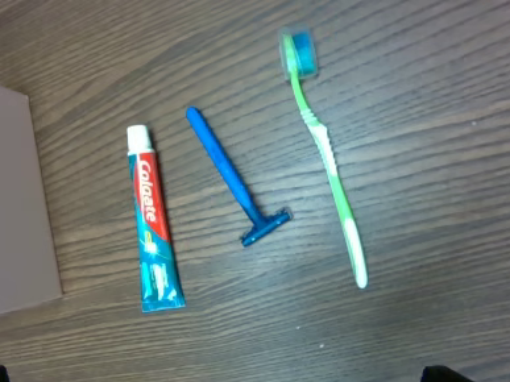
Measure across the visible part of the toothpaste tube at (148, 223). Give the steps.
Physical span ~ 14.5 cm
Edge pixels: (131, 127), (164, 310)
Span in pixels = sqrt((164 - 131)**2 + (310 - 127)**2) = 186 px
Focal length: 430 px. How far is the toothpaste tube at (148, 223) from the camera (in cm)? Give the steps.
Depth = focal length * physical span / span in pixels = 430 * 14.5 / 186 = 33.5 cm
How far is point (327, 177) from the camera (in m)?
0.308
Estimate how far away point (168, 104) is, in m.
0.346
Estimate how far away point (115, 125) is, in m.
0.361
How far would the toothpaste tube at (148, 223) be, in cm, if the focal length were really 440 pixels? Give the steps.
Depth = focal length * physical span / span in pixels = 440 * 14.5 / 186 = 34.3 cm
